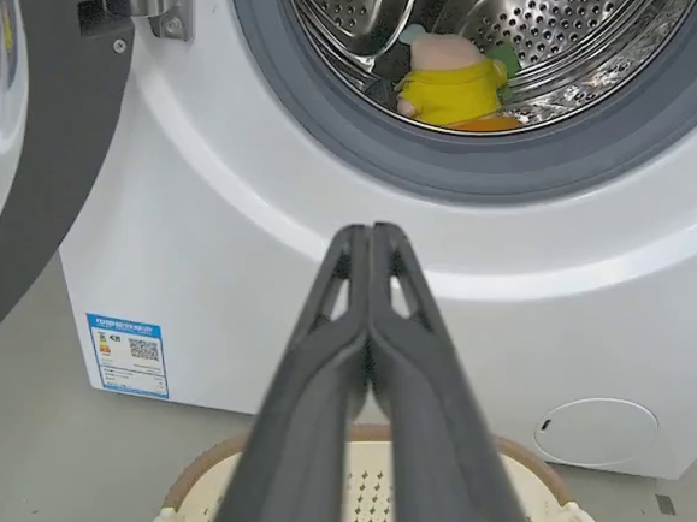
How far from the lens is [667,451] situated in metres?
0.576

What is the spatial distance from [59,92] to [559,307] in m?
0.381

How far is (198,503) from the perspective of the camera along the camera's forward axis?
43.7 cm

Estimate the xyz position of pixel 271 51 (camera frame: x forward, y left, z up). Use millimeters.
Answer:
(401, 51, 142)

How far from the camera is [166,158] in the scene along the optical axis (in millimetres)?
444

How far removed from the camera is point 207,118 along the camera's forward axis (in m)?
0.438

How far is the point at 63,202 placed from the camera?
0.373 metres

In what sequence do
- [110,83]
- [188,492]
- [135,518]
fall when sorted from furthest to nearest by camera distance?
[135,518], [188,492], [110,83]

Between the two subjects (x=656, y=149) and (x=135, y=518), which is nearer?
(x=656, y=149)

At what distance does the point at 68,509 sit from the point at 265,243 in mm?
326

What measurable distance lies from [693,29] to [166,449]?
597 millimetres

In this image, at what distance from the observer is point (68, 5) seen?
0.315m

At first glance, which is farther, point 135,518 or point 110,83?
point 135,518

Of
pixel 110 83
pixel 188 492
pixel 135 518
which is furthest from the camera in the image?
pixel 135 518

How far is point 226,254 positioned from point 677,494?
0.548 meters

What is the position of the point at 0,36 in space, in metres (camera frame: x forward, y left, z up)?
(0.291, 0.167, 0.108)

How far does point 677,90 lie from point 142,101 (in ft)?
1.201

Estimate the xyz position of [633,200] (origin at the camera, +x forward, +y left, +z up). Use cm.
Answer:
(42.7, -21.3, 4.6)

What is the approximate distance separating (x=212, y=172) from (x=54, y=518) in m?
0.361

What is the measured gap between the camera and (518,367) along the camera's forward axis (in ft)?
1.721

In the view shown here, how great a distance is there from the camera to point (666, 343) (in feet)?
1.589

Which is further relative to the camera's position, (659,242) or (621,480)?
(621,480)

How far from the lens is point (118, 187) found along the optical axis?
466 millimetres
